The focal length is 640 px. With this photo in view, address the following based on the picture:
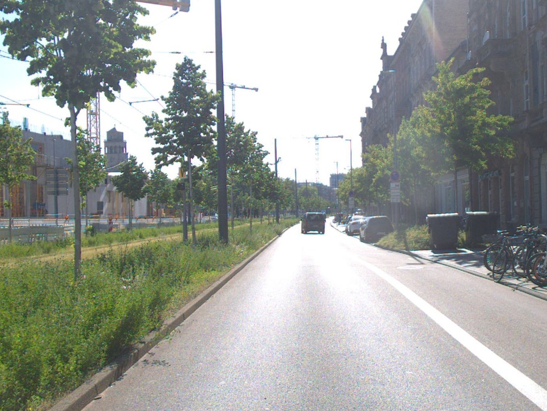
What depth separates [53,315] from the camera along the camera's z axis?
666cm

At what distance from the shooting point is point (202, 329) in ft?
28.8

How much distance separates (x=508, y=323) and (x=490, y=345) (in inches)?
62.8

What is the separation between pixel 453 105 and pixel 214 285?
61.3ft

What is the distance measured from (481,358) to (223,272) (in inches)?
383

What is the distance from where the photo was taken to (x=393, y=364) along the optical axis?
6.75 metres

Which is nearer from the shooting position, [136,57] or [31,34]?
[31,34]

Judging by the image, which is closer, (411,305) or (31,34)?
(31,34)

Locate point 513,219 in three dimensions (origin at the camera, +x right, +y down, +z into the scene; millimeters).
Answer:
(13315, 719, 35005)

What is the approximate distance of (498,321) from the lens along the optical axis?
9188 mm

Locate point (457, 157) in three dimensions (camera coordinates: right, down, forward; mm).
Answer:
(8018, -1974, 27648)

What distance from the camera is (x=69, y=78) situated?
8.72 metres

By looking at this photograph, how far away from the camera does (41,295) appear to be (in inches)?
298

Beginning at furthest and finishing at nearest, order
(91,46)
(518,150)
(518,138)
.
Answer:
1. (518,138)
2. (518,150)
3. (91,46)

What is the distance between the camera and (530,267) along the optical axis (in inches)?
519

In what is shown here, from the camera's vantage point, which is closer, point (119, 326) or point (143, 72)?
point (119, 326)

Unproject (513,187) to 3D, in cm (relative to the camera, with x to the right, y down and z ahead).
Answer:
(1343, -94, 3530)

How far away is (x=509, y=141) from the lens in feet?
88.3

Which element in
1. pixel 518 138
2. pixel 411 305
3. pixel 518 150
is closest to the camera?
pixel 411 305

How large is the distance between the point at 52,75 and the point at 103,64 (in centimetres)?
77

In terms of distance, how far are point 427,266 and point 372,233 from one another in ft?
60.4

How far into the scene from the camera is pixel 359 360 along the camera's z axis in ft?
22.3

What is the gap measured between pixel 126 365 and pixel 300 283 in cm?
839
